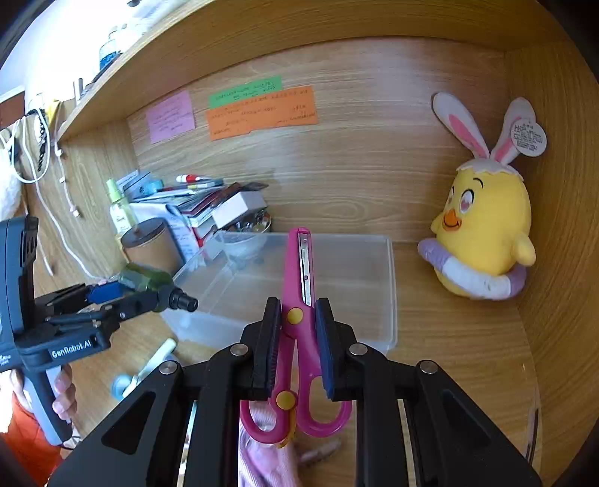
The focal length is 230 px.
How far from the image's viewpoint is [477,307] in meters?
0.232

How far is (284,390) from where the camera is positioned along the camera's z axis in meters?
0.093

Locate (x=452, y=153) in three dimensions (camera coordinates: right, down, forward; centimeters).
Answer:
(23.9, -14.4, 27.0)

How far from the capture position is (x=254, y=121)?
34.8 centimetres

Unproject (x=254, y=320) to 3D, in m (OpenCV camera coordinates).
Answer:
(-0.053, 0.094, 0.291)

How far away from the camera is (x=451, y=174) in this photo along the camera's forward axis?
28.8 centimetres

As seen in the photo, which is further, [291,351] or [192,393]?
[291,351]

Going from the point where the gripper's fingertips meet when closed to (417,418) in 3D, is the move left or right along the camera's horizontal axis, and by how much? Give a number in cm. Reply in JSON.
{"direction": "right", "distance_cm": 3.7}

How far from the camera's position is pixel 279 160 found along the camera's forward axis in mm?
377

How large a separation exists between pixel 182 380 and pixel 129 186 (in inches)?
19.35

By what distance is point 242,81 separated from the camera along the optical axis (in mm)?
307

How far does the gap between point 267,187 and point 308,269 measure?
30.7 centimetres

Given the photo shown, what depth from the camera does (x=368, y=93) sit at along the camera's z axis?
26.8 centimetres

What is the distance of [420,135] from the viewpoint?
276 mm

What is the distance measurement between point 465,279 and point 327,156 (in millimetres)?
268

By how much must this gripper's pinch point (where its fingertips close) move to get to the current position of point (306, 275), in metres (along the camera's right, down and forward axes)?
(0.006, -0.021, 0.004)

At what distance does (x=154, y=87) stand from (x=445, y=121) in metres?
0.477

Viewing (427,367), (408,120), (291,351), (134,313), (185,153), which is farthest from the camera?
(185,153)

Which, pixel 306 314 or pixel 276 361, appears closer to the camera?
pixel 276 361

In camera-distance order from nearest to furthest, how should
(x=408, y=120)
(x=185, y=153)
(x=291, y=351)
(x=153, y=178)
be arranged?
(x=291, y=351) < (x=408, y=120) < (x=185, y=153) < (x=153, y=178)

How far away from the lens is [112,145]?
0.386m

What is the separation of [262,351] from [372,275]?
10.15 inches

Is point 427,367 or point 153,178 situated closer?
point 427,367

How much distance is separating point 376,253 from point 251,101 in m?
0.311

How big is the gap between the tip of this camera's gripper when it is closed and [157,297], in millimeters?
128

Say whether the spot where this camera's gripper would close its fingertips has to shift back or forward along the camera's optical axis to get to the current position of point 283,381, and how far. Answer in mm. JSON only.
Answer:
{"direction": "back", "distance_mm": 33}

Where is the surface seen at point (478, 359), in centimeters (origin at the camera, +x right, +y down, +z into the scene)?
(20.4, 12.3, 17.5)
